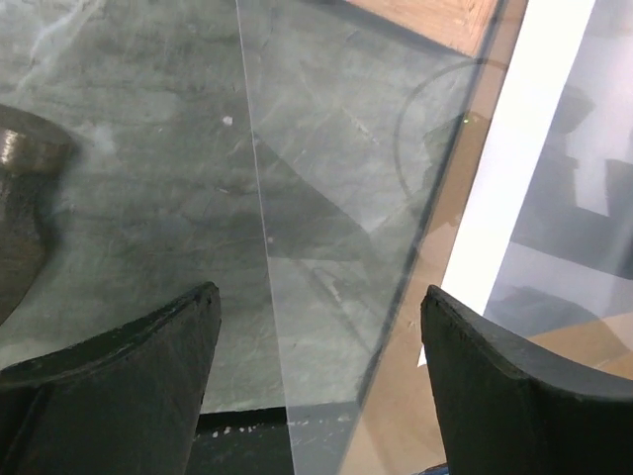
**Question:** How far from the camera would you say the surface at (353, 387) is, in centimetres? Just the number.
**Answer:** 20.9

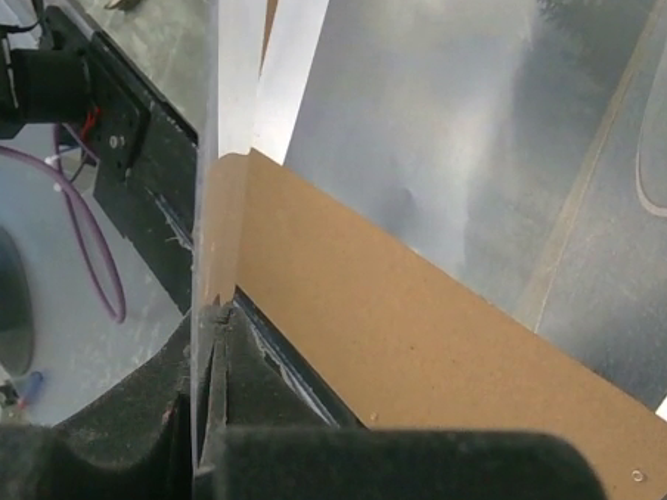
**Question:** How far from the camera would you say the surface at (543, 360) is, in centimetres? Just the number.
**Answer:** 28.8

